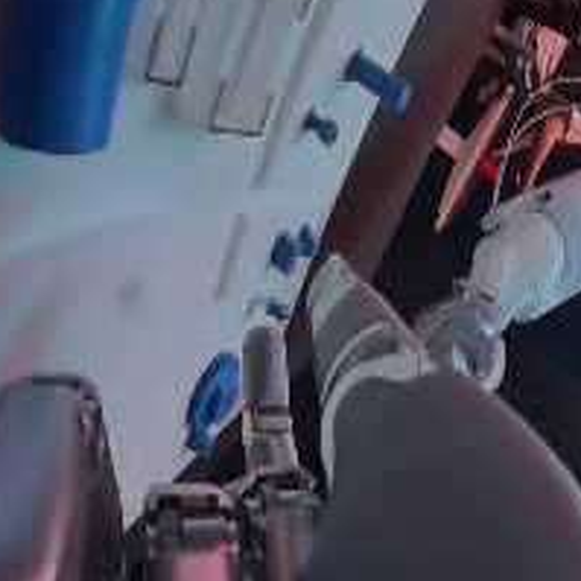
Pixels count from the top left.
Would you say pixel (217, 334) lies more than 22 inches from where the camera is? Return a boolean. False
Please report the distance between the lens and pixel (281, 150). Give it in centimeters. It's roughly 24.9 centimeters from the lens.
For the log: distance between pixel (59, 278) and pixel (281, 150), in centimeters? ~14.7 centimeters
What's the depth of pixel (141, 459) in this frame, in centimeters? About 26.3 centimeters from the camera.
